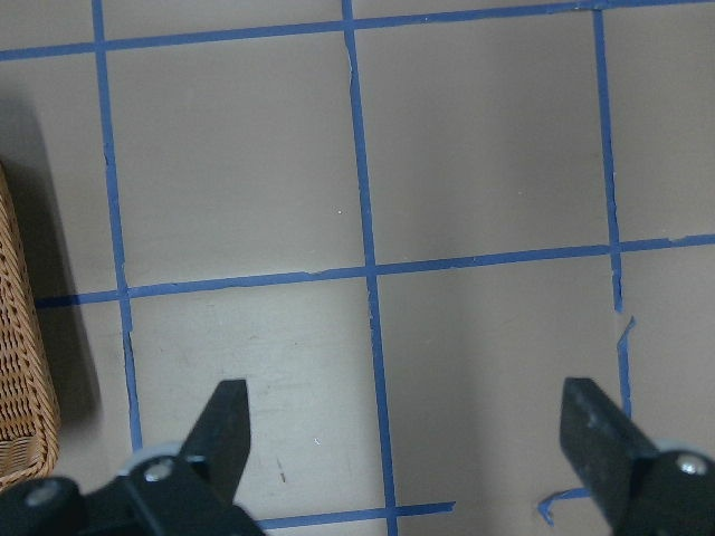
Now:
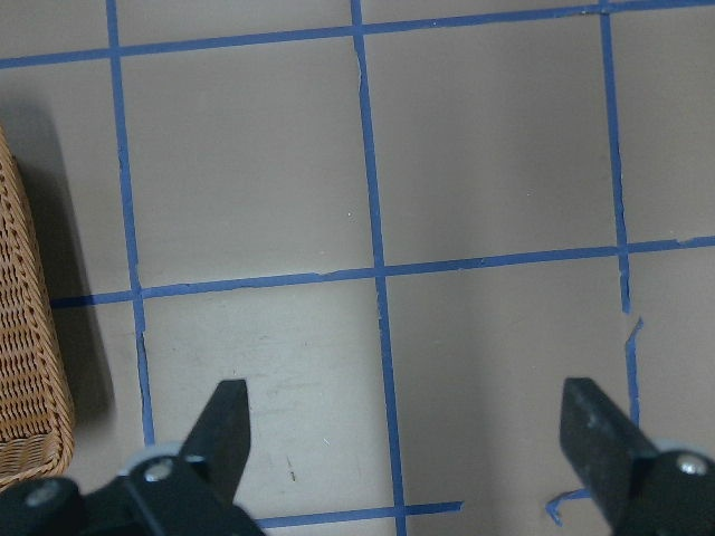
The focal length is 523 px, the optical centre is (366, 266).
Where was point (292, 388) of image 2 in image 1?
[282, 388]
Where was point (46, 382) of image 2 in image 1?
[30, 384]
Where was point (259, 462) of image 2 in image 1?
[249, 464]
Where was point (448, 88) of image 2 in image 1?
[440, 85]
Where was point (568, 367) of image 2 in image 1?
[559, 367]
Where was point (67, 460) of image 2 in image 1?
[52, 463]
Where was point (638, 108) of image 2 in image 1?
[631, 106]
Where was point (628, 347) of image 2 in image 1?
[620, 347]
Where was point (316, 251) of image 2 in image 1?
[306, 250]
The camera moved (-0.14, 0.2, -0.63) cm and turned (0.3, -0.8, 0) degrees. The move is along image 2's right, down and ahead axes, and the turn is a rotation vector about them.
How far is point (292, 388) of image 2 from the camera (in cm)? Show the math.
In image 1: (282, 388)
Lens distortion: small
Without the rotation = (282, 388) rotated by (-0.3, 0.8, 0) degrees = (289, 391)
Disparity in x = 289 - 292 = -3 px, too small to triangulate
Depth: about 51.8 cm
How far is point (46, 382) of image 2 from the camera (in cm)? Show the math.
In image 1: (30, 384)
Lens distortion: small
Without the rotation = (30, 384) rotated by (-0.3, 0.8, 0) degrees = (40, 386)
Disparity in x = 40 - 46 = -6 px, too small to triangulate
Depth: about 46.9 cm
